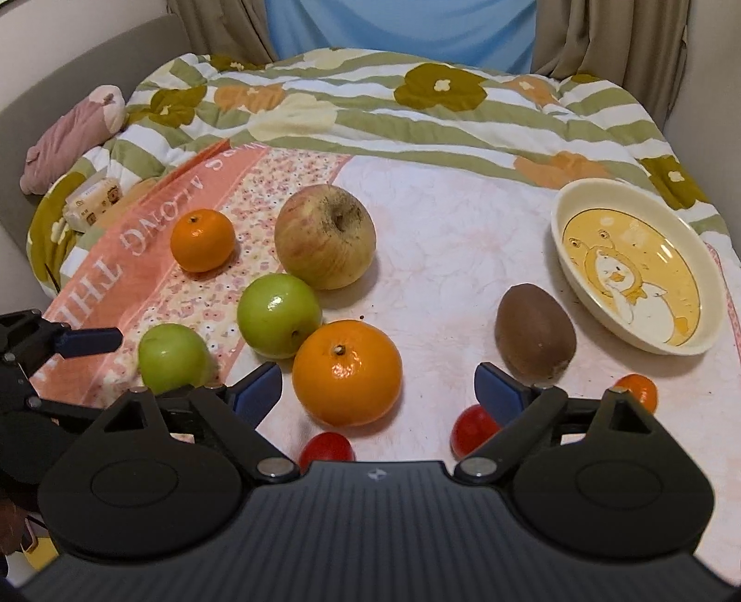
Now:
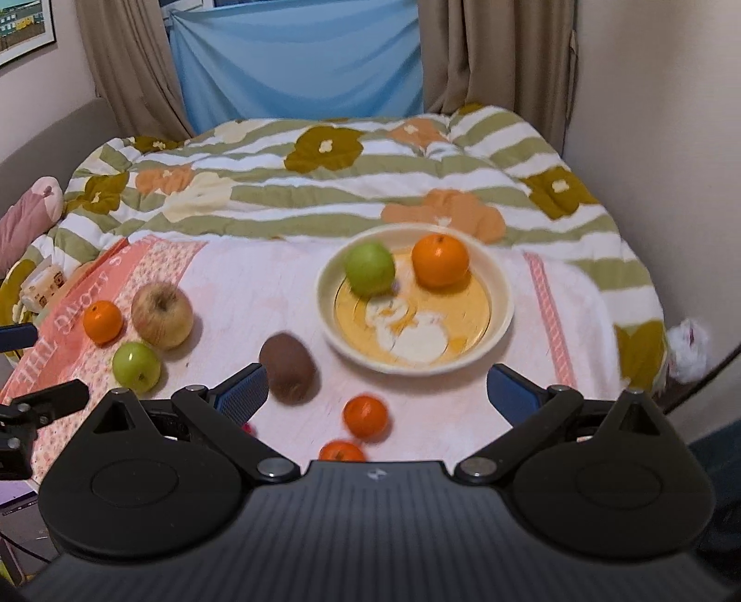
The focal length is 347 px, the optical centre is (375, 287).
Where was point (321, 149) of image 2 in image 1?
[436, 87]
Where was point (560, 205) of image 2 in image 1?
[676, 196]
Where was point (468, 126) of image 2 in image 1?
[583, 95]
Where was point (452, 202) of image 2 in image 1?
[581, 168]
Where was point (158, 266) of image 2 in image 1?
[283, 176]
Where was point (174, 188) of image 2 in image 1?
[262, 106]
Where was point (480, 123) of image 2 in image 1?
[595, 95]
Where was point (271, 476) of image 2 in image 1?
on the gripper
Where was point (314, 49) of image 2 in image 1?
out of view
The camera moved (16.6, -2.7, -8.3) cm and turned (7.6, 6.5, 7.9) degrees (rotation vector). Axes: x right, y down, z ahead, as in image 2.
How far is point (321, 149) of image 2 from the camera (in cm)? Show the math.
In image 1: (436, 87)
Lens distortion: too large to triangulate
Estimated depth ≈ 98.4 cm
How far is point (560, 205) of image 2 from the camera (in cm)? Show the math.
In image 1: (676, 196)
Lens distortion: too large to triangulate
Estimated depth ≈ 77.9 cm
